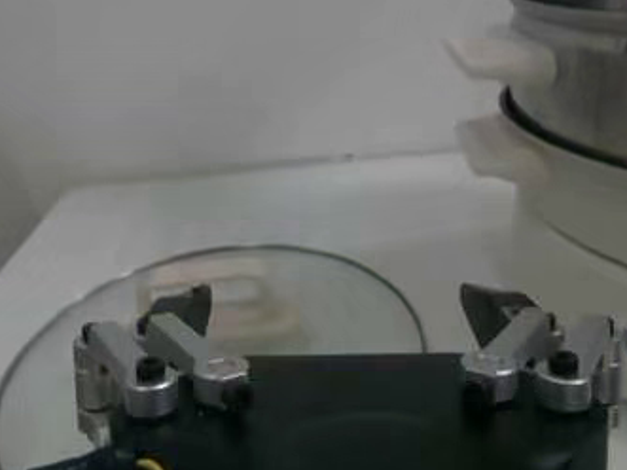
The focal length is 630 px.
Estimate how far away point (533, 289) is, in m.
0.388
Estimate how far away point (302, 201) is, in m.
0.649
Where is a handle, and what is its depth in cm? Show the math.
Location: (499, 154)
Edge pixels: (481, 175), (521, 135)
Size in pixels = sqrt((521 - 481)^2 + (175 - 135)^2) = 57 px
Actual size: about 3.2 cm
Depth = focal length * actual size / size in pixels = 630 * 3.2 / 57 = 35.4 cm
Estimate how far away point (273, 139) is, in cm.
73.2
